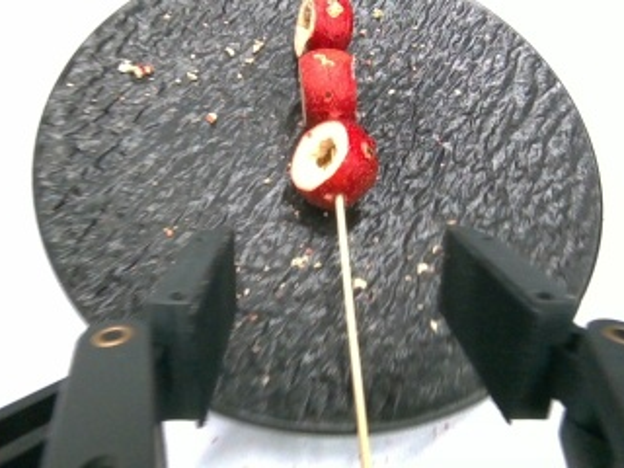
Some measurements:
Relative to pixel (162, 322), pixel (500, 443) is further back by 2.8 inches.
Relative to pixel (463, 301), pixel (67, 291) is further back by 1.2 inches.
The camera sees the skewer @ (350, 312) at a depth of 5.3 inches.
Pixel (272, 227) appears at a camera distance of 6.1 inches.
